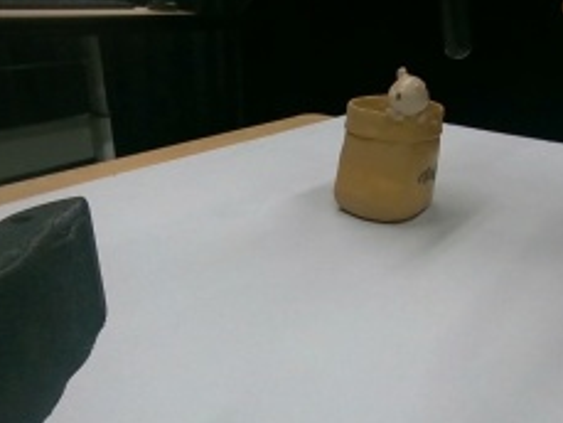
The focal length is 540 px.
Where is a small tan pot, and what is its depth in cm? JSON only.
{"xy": [389, 158], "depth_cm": 37.3}
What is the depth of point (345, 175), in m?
0.391
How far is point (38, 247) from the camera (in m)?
0.075
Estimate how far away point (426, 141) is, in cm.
37.9
